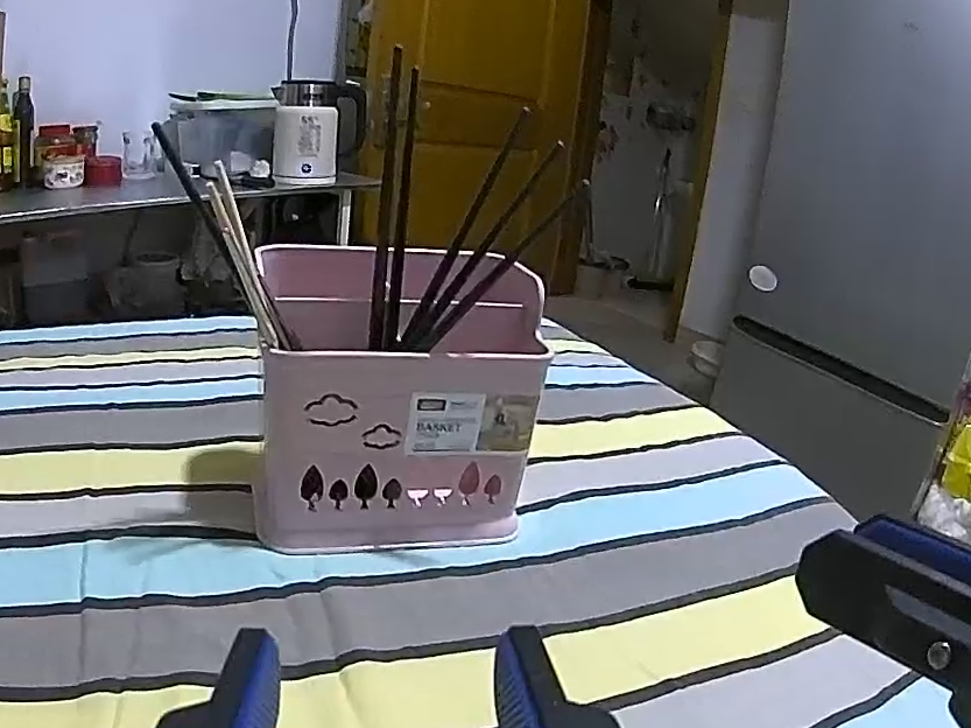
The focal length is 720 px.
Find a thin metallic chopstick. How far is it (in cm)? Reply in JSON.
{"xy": [415, 337], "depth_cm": 34.2}
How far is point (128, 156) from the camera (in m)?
1.568
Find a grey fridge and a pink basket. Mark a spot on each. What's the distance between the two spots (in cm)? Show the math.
Grey fridge: pixel (888, 242), depth ≈ 97.3 cm
Pink basket: pixel (382, 447), depth ≈ 35.7 cm
Offset across the image ≈ 95.0 cm
Depth offset = 97.3 - 35.7 = 61.6 cm
Distance = √(offset across the image² + depth offset²) = √(95.0² + 61.6²) = 113.2 cm
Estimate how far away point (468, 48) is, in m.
1.688
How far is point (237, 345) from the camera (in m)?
0.648
